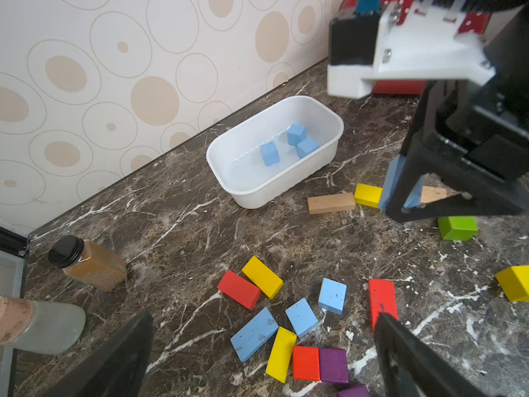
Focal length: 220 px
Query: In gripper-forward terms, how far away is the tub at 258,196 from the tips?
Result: 27.2 cm
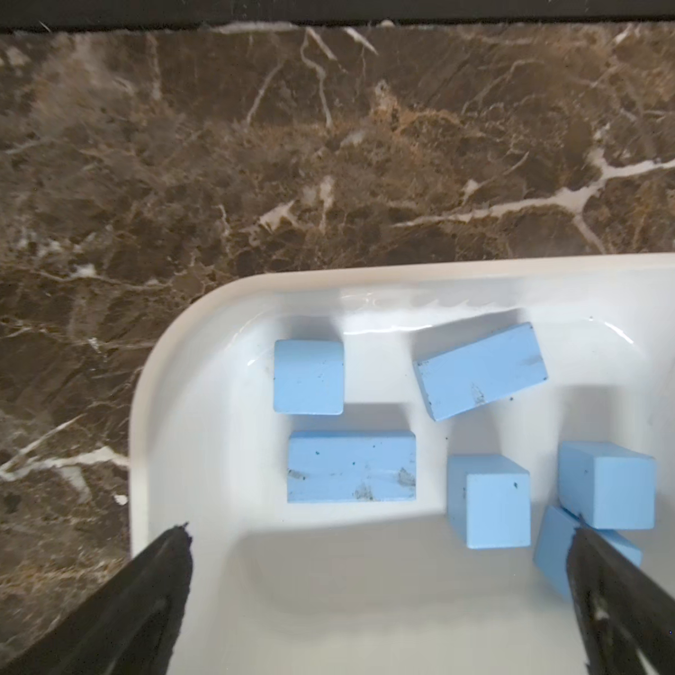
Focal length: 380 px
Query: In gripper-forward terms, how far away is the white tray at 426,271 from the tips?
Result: 6.4 cm
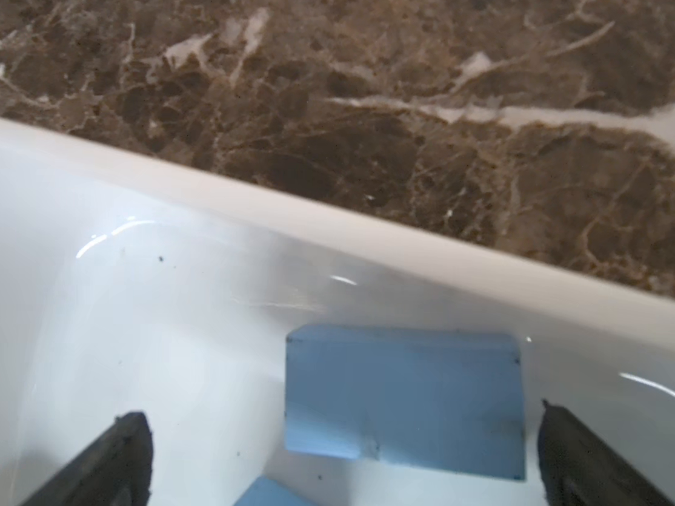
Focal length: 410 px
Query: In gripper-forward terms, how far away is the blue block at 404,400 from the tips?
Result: 0.8 cm
